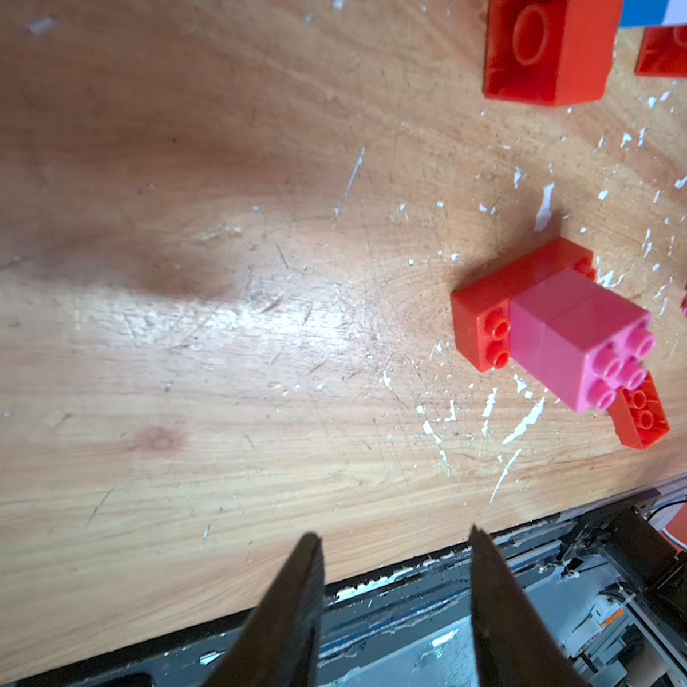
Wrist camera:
- Wrist-cam up/down from the gripper axis toward the red lego brick seen at 549,39: up
- lateral correction for the pink brick seen at 580,337: right
- side offset from the jaws to the red lego brick seen at 549,39: right: 42 millimetres
- end effector advance needed to reach the red lego brick seen at 549,39: 62 millimetres
